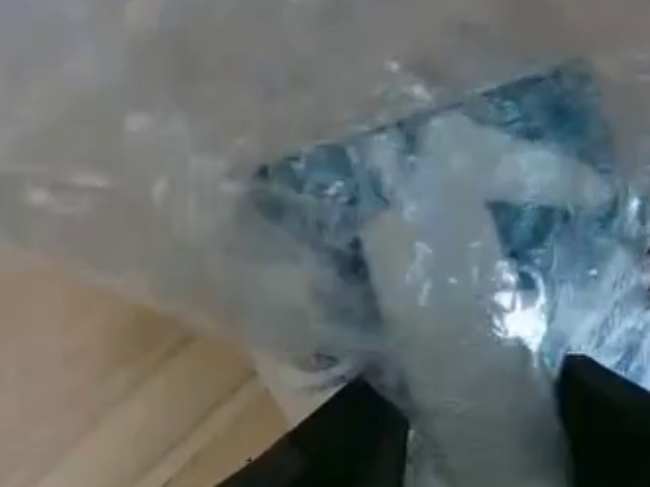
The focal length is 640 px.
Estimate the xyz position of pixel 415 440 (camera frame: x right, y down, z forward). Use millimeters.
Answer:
(14, 29, 93)

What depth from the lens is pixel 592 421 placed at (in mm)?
82

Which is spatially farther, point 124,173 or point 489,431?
point 124,173

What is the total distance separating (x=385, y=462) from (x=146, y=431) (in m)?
0.115

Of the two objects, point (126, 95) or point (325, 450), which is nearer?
point (325, 450)

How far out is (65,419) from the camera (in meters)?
0.176

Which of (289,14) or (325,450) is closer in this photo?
(325,450)

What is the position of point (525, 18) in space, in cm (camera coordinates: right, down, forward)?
(5.7, -6.4, 17.7)

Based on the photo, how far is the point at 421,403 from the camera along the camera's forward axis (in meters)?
0.090

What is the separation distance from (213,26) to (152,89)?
22 mm

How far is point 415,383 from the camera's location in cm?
9.0

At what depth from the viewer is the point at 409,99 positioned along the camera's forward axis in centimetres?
17.6

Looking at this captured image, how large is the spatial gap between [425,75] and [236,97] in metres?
0.051

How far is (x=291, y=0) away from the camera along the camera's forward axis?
0.564ft

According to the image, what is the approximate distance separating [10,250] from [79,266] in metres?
0.016

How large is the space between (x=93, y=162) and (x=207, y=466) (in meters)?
0.085

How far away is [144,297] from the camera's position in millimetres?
173

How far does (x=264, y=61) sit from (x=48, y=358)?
0.094 m

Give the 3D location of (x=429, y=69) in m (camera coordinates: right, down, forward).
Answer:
(0.029, -0.048, 0.177)

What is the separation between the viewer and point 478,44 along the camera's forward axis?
177 millimetres

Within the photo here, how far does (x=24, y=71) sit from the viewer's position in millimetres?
162
